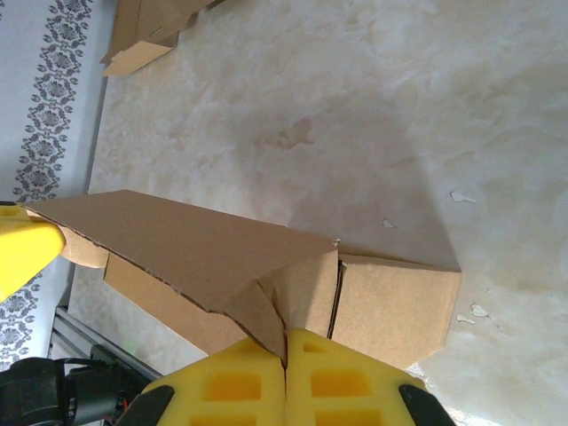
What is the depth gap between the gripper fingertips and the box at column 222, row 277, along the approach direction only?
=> Around 0.8 centimeters forward.
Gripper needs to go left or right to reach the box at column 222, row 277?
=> I'm going with left.
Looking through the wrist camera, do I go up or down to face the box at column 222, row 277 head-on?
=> Looks like up.
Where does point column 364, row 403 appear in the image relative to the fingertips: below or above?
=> Point column 364, row 403 appears below the fingertips in the image.
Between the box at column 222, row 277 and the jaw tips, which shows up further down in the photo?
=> In the photo, the jaw tips appear further down.
